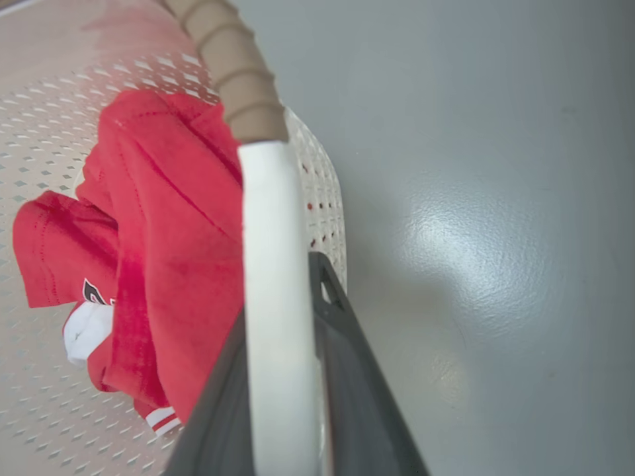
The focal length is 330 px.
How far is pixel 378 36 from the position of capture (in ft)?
0.70

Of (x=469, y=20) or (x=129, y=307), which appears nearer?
(x=129, y=307)

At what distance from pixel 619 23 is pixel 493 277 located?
15.0cm

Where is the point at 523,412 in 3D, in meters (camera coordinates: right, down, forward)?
(0.117, 0.100, 0.195)

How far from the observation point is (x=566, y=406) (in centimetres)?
18.9

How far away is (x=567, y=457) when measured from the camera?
0.619 feet

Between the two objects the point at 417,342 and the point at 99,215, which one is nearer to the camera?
the point at 99,215

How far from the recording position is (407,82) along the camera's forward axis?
0.21m

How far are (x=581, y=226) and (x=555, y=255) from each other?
0.02 meters

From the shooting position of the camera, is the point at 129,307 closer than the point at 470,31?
Yes

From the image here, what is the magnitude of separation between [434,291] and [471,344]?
0.04 m

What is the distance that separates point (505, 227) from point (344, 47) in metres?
0.15

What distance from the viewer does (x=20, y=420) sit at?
0.19 m

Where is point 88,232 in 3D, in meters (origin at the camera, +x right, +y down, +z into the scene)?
(-0.130, -0.003, 0.171)

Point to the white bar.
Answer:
(272, 232)

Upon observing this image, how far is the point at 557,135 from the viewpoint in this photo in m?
0.19

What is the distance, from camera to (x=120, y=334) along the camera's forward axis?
0.15 metres

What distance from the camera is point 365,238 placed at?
218 millimetres
